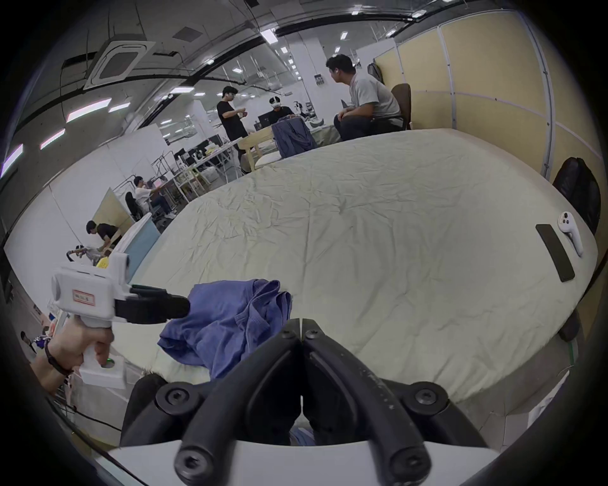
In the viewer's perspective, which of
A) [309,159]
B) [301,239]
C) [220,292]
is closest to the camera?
[220,292]

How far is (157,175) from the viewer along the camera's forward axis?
382.7 cm

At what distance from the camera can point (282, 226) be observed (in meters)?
0.492

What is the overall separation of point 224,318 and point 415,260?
34.7 centimetres

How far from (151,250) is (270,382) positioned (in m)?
1.175

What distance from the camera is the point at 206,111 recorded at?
18.220 feet

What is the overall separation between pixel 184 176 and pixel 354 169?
4.382 meters

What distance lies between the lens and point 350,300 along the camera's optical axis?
0.272 metres

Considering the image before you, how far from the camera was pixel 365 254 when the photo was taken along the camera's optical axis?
326 millimetres

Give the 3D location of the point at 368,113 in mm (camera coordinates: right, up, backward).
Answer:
(462, 944, -1025)

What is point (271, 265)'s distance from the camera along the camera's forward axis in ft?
1.289

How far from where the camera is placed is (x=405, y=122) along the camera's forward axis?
106.7 centimetres

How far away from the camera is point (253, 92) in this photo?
5.448 meters

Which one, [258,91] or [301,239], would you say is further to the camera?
[258,91]

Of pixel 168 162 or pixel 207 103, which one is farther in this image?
pixel 207 103

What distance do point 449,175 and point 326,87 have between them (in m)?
6.499

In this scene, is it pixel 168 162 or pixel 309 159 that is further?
pixel 168 162

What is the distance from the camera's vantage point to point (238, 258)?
0.455 meters

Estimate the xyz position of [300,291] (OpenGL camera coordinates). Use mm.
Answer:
(-7, -87, -318)

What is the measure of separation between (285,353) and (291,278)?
27.6cm

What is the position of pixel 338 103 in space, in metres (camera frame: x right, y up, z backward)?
(1.186, 4.821, -4.917)

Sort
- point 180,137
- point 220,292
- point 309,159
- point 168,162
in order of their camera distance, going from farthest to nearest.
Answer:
point 180,137 → point 168,162 → point 309,159 → point 220,292

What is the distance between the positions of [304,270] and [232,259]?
22.4 cm
